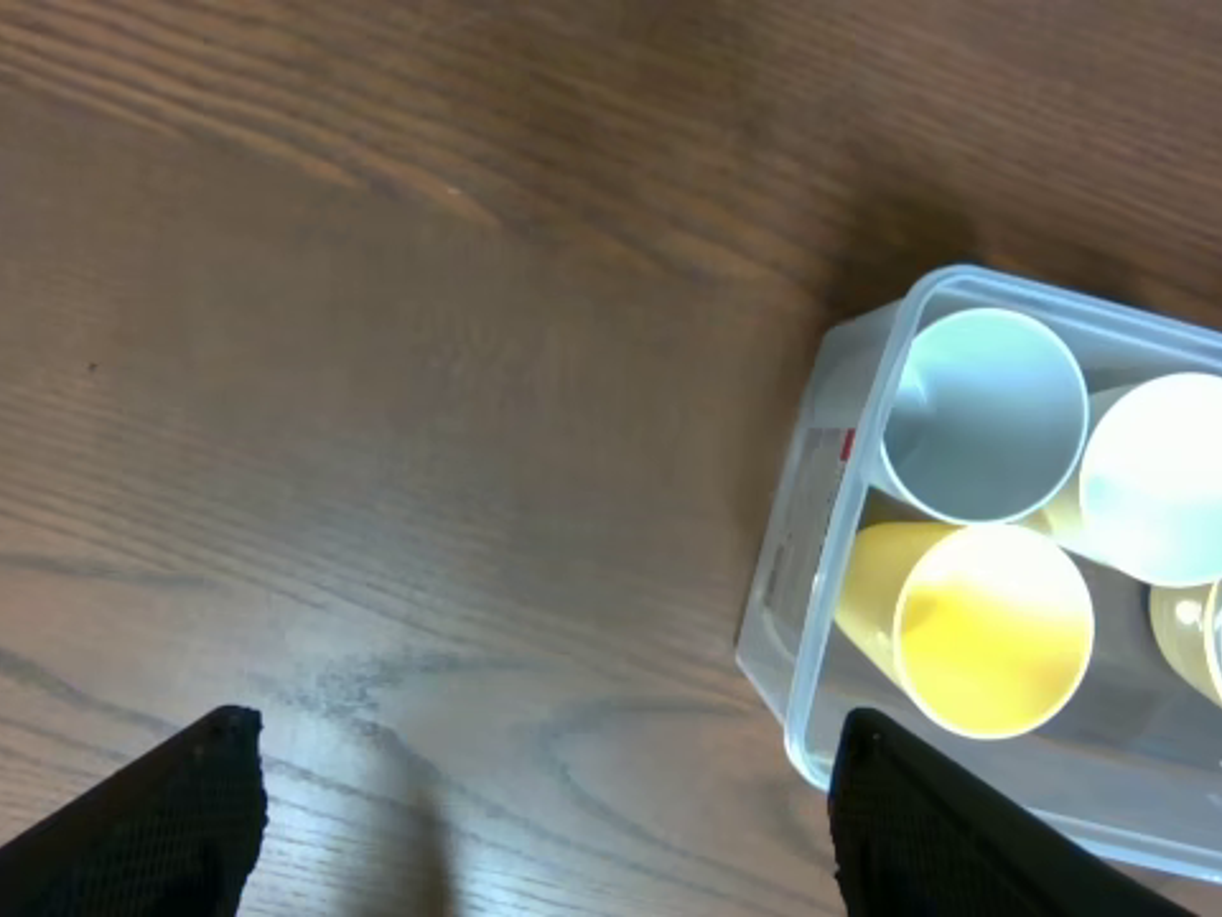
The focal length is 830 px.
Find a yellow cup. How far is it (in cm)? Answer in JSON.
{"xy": [968, 612], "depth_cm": 32.2}
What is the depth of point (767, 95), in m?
0.362
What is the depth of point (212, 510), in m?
0.356
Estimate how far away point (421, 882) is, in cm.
37.3
